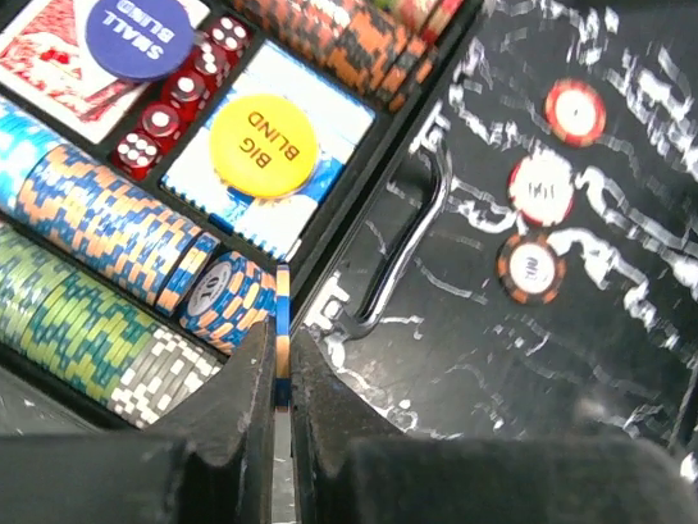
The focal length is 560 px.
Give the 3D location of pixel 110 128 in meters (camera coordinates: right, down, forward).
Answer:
(-0.108, -0.060, 0.241)

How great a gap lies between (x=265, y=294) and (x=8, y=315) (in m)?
0.098

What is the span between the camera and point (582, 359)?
12.36 inches

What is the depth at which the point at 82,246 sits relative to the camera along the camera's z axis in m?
0.211

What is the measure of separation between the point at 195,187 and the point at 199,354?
7.5 centimetres

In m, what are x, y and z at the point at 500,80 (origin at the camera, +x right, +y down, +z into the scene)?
(0.089, -0.108, 0.341)

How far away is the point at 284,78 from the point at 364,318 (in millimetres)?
122

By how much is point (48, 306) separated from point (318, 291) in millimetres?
109

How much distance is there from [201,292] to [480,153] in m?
0.183

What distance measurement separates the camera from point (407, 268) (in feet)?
0.968

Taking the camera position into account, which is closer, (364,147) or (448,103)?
(364,147)

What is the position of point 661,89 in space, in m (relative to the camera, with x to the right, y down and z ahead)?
(0.199, -0.111, 0.377)

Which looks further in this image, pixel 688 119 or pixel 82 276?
pixel 688 119

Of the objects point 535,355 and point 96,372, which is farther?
point 535,355

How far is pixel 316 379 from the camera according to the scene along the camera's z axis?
0.341 feet

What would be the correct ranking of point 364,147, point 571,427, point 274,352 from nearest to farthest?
point 274,352 < point 364,147 < point 571,427

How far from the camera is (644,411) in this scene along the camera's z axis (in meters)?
0.318

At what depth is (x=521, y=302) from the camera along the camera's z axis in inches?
12.23

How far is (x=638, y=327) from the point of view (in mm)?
329

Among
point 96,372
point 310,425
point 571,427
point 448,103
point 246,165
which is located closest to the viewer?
point 310,425

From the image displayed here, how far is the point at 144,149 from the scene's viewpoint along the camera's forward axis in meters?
0.241

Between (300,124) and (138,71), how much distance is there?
0.247 ft

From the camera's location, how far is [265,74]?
0.265 m
